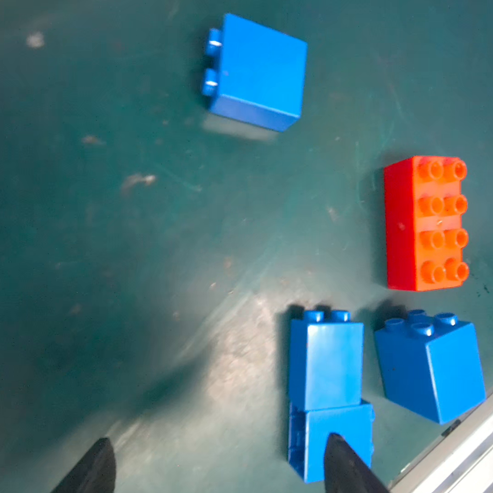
(1) The oblong red lego at pixel (424, 224) is not as close as the square blue lego at pixel (254, 74) to which side edge of the photo, left or right?
[A] left
[B] right
Solution: [A] left
(2) Splitting the image down the middle and listing items per half, on which half's list, right or left, does the oblong red lego at pixel (424, 224) appear?
[A] right
[B] left
Solution: [A] right
(3) If y counts upward from the bottom of the image, does max(y of the single blue lego at pixel (431, 373), y of the square blue lego at pixel (254, 74)) equal the y of the single blue lego at pixel (431, 373)?
[A] yes
[B] no
Solution: [B] no
(4) If the single blue lego at pixel (431, 373) started tipping sideways toward the square blue lego at pixel (254, 74), which side of the single blue lego at pixel (431, 373), left or right as the camera sees it, would need a brace?
[A] left
[B] right
Solution: [A] left
